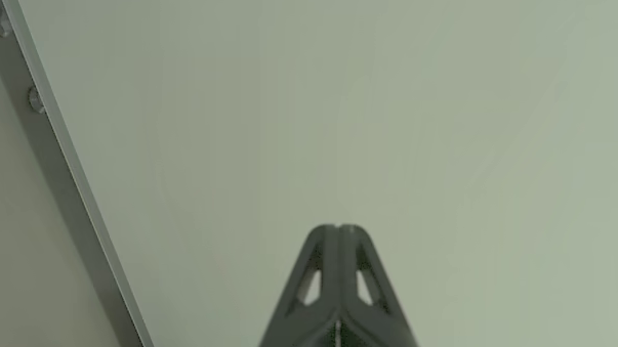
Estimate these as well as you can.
i need the depth for the spot at [441, 321]
(1) 0.76 m
(2) 0.19 m
(3) 0.38 m
(4) 0.09 m
(1)
Which of the spot at [265, 297] or the spot at [390, 161] is the shorter distance from the camera?
(1) the spot at [390, 161]
(2) the spot at [265, 297]
(1)
How far from the camera would you say the spot at [403, 218] is?
(1) 0.39 m
(2) 1.16 m
(3) 0.67 m
(4) 2.01 m
(3)
Which is further off, the spot at [458, 35] or the spot at [581, 310]?
(1) the spot at [581, 310]
(2) the spot at [458, 35]
(1)
Can you tell how far the spot at [601, 111] is from the camera?
(1) 0.32 m
(2) 0.19 m
(3) 0.94 m
(4) 0.55 m
(4)
Distance, the spot at [390, 161] to the spot at [581, 310]?
(1) 1.52 m
(2) 0.60 m
(3) 0.96 m
(4) 0.38 m
(4)
